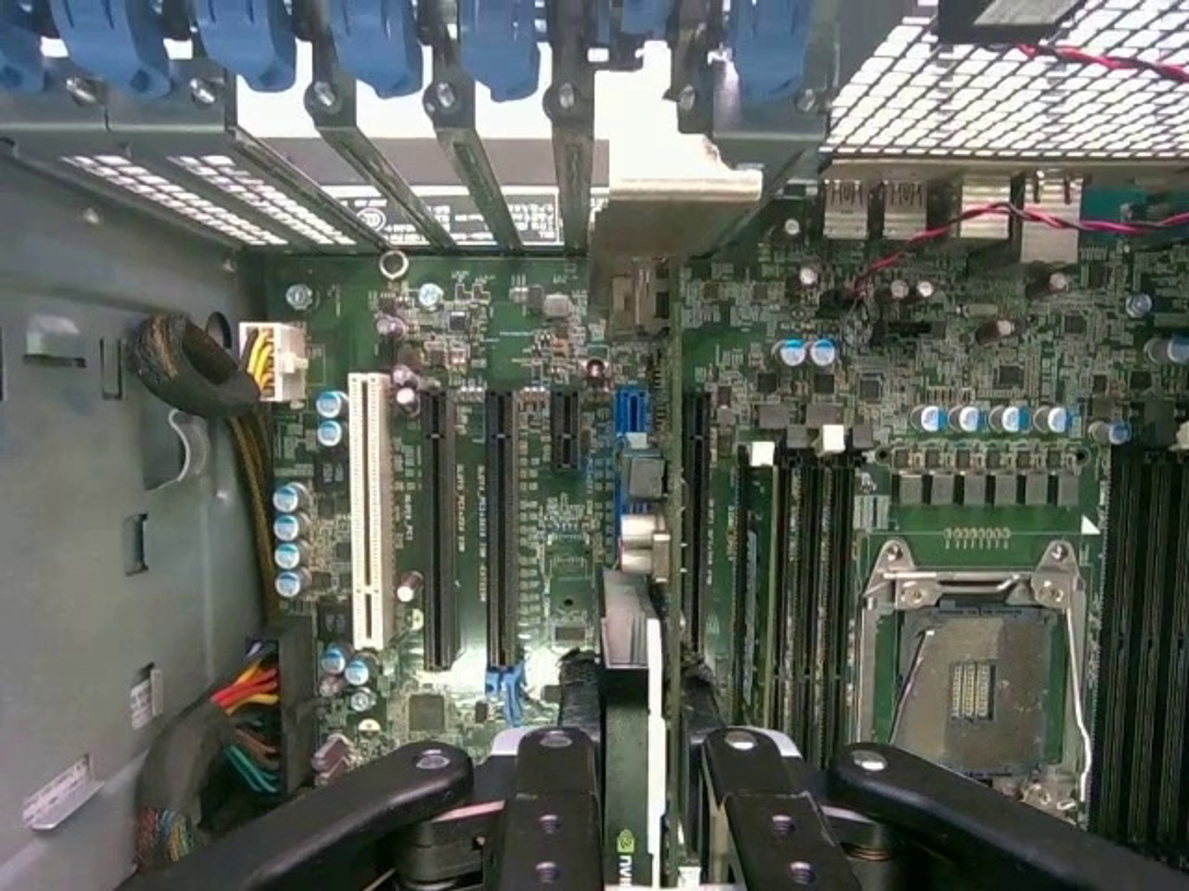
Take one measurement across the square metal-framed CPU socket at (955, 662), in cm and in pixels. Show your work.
Real size ≈ 7.1 cm
Edges: (863, 662), (1079, 664)
Size in the image = √((1079 - 863)² + (664 - 662)²) = 216 px
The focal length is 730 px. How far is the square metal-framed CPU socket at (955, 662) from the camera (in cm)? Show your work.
Depth = focal length × real size / size in the image = 730 × 7.1 / 216 = 24.0 cm
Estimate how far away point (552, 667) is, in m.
0.241
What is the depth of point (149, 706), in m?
0.182
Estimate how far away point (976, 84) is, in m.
0.150
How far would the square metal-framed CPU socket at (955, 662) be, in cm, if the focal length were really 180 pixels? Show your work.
Depth = focal length × real size / size in the image = 180 × 7.1 / 216 = 5.9 cm
